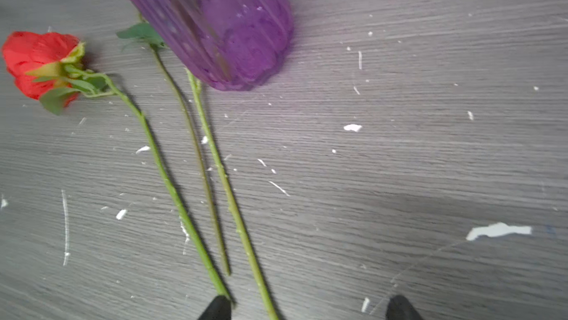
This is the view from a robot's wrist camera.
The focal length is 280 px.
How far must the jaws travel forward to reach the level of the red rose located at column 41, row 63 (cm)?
26.7 centimeters.
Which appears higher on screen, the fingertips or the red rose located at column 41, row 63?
The red rose located at column 41, row 63.
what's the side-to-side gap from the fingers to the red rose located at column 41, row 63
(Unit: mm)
Left: 301 millimeters.
